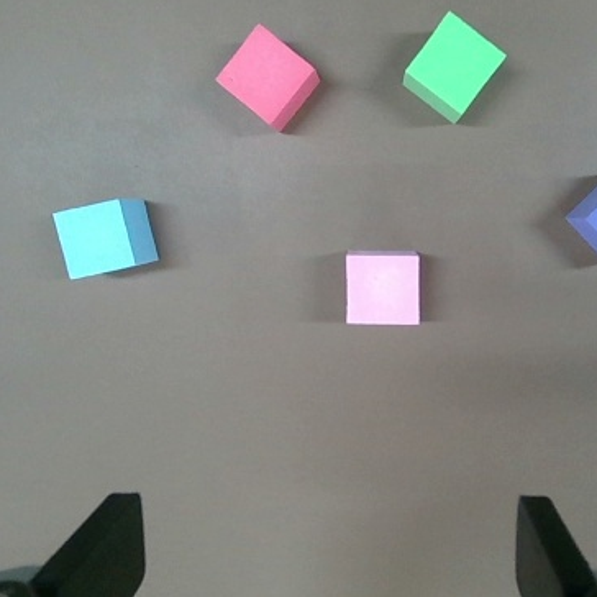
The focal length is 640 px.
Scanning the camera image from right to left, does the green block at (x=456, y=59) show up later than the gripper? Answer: no
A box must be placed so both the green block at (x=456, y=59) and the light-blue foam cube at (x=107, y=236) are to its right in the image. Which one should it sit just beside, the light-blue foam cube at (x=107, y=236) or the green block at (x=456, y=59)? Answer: the light-blue foam cube
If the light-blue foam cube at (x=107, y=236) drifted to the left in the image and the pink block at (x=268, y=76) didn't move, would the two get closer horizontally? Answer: no
